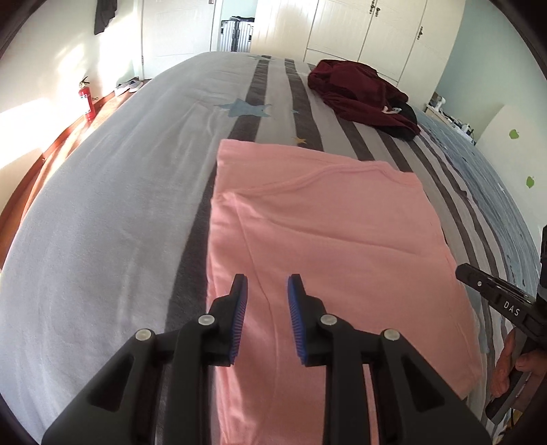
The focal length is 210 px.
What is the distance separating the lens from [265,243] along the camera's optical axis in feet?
0.546

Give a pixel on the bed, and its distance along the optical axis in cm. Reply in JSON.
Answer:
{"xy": [102, 205], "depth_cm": 18.0}

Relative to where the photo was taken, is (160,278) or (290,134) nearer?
(160,278)

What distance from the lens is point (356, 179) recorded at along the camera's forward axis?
0.241 m

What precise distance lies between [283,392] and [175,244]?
14.7 centimetres

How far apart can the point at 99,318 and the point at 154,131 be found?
0.271 meters

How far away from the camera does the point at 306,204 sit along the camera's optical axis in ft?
0.667

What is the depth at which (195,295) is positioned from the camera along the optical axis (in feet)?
0.493

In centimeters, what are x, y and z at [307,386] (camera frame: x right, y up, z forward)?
(2.7, -11.0, 10.9)

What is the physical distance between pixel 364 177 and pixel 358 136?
16.4cm

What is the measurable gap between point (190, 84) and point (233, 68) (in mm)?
200

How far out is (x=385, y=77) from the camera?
115.3cm

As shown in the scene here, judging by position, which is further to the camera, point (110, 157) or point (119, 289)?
point (110, 157)

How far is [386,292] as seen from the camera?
161 millimetres

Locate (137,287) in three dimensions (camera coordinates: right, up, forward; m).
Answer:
(-0.108, -0.052, 0.144)

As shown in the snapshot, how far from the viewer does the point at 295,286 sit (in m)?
0.103

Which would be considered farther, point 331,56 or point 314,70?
point 331,56

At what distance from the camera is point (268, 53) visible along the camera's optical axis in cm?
113.5
